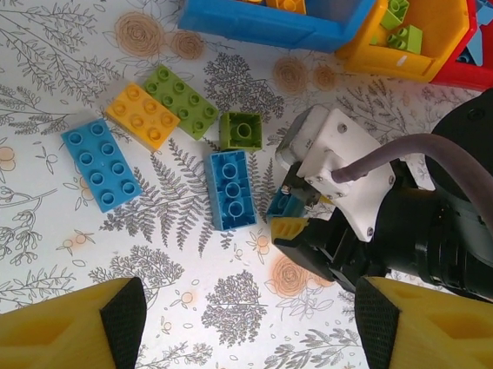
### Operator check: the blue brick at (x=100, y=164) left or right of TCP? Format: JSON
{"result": "left"}

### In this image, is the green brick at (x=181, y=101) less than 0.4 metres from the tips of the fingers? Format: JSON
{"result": true}

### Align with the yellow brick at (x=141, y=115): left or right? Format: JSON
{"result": "left"}

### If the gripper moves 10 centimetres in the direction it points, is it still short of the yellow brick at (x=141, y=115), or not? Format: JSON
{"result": true}

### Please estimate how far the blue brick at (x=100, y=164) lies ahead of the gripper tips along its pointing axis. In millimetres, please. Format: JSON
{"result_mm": 152}

